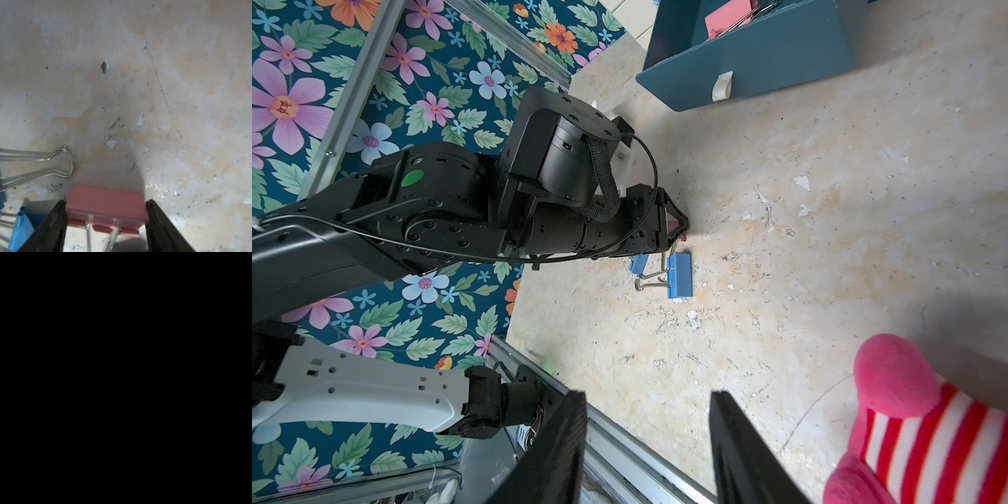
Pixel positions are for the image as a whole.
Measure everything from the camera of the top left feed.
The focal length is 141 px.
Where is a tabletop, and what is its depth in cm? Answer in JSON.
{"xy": [197, 87], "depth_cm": 9.1}
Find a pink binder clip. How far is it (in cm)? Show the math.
Position in the image: (105, 207)
Opposite edges: (67, 215), (140, 226)
Size in the image = √((140 − 67)² + (226 − 215)²) = 74 px
True size ≈ 4.4 cm
Depth = focal length × true size / size in the image = 141 × 4.4 / 74 = 8.4 cm
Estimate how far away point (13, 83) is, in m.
0.09
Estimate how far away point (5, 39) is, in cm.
8.6
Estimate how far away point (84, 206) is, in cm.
8.2
